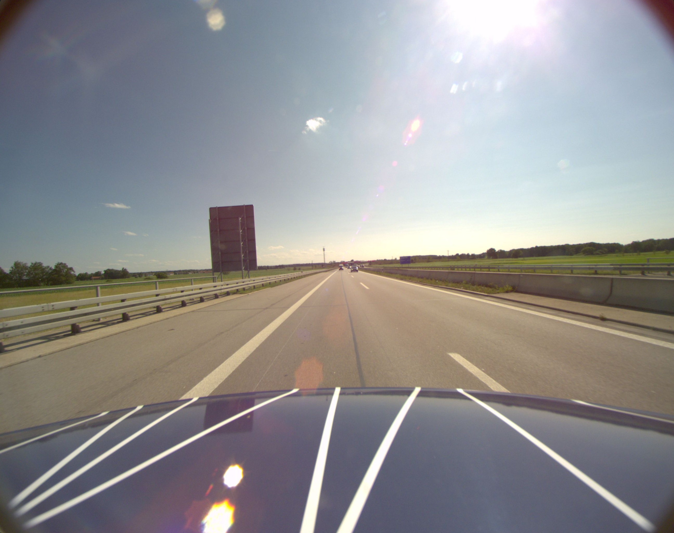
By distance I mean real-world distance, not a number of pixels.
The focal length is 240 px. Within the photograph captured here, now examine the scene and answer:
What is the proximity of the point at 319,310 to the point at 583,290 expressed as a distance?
883 centimetres

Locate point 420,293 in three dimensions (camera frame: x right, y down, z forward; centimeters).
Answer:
(453, 133, 1313)

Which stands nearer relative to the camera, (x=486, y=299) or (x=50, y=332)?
(x=50, y=332)

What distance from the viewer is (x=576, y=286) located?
7.90 m

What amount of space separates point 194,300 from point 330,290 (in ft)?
27.4

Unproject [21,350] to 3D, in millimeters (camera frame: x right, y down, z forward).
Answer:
(-6822, 1753, 5102)

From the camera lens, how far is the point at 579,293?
7822 mm

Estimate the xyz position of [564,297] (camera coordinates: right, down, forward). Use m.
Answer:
(7.87, 0.98, 8.23)

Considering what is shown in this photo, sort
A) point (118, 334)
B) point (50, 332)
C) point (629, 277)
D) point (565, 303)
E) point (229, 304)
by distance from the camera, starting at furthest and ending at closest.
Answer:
point (629, 277)
point (229, 304)
point (565, 303)
point (118, 334)
point (50, 332)

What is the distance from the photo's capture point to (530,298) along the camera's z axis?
9299 millimetres

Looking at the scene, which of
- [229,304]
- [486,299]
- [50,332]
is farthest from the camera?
[229,304]

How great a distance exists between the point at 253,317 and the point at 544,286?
11.0m

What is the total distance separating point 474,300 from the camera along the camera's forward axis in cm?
1014

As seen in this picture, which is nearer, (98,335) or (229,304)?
(98,335)

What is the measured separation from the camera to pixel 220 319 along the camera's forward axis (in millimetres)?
8061

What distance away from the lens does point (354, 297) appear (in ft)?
40.4

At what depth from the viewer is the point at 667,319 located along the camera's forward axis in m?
5.57

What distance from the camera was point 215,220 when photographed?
67.1 feet

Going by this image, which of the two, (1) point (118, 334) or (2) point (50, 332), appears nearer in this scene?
(2) point (50, 332)

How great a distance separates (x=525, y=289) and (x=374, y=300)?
640cm

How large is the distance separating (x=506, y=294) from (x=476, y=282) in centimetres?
342

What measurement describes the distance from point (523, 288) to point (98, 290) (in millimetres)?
15588

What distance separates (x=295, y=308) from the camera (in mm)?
9758
